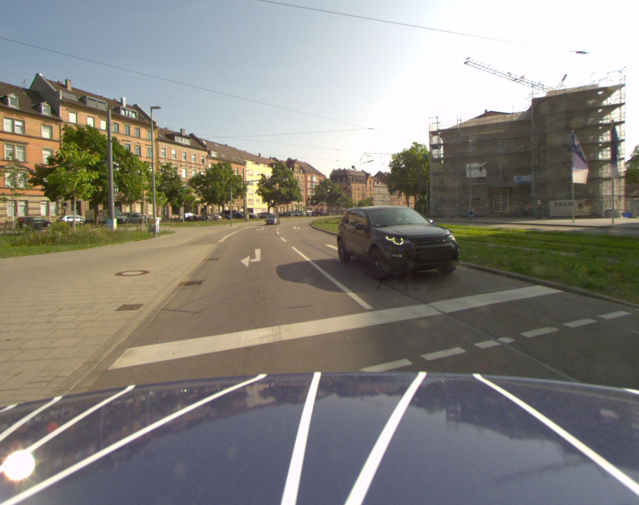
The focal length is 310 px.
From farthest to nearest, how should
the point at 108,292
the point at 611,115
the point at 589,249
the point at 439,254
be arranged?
the point at 611,115 → the point at 589,249 → the point at 108,292 → the point at 439,254

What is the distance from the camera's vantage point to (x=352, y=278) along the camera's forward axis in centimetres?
797

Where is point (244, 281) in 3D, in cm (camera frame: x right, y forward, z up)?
(-191, 805, -70)

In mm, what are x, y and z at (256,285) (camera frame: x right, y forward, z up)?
(-1515, 7575, -749)

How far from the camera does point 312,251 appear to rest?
1340 cm

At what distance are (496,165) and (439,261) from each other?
4267 cm

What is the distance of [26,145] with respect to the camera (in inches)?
1612

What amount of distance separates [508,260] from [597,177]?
39219 millimetres

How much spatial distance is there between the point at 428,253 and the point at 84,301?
22.4 ft

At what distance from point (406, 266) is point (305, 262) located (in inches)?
195

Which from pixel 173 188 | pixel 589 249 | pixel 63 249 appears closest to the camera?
pixel 589 249

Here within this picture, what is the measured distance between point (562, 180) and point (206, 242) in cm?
3998

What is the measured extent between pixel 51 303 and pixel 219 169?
48.1 meters

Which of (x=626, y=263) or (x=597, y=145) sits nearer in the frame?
(x=626, y=263)

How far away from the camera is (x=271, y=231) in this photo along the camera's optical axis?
90.4ft

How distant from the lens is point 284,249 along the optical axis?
14.4m

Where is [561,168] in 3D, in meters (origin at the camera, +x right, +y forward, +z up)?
(29.44, 36.88, 10.23)

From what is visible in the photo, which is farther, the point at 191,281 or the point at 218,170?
the point at 218,170

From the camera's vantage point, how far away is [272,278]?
824cm

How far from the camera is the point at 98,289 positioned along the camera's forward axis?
7025 millimetres

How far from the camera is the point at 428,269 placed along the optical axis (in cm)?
641

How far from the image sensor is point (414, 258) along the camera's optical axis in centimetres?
642

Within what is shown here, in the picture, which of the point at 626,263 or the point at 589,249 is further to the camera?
the point at 589,249
